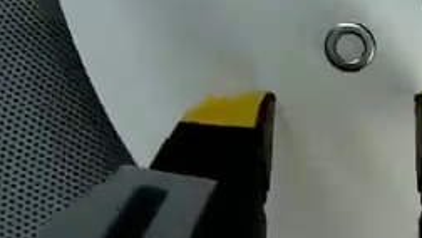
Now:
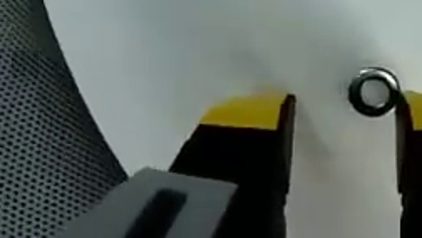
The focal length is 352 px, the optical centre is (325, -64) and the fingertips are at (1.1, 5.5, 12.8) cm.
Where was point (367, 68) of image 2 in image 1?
[345, 22]
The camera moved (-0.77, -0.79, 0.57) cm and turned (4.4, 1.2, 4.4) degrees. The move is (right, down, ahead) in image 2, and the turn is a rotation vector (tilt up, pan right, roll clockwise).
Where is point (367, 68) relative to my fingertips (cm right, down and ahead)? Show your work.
In image 1: (345, 22)
Lens distortion: too large to triangulate
Depth by eye ≈ 13.1 cm
Right of the camera ≈ 1.6 cm
Down from the camera ≈ 5.2 cm
Offset = (right, down, depth) - fingertips = (1.6, 5.2, 13.1) - (1.1, 5.5, 12.8) = (0.5, -0.3, 0.3) cm
Between the fingers? yes
